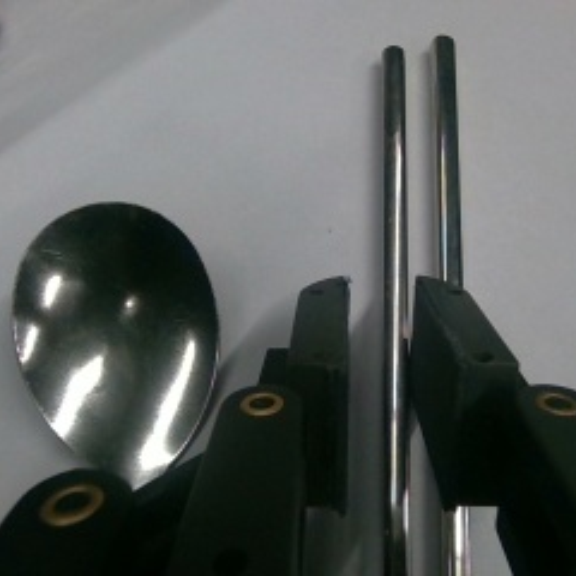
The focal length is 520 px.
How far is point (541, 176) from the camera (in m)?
0.148
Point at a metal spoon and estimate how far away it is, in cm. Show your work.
Pixel: (116, 330)
Opposite edges: (18, 345), (217, 345)
Size in pixels = 217 - 18 = 199 px
True size ~ 3.5 cm
Distance = focal length * true size / size in pixels = 520 * 3.5 / 199 = 9.1 cm
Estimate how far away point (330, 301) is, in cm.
8.9
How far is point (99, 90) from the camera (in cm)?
13.9
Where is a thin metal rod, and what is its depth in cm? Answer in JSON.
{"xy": [394, 166], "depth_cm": 13.7}
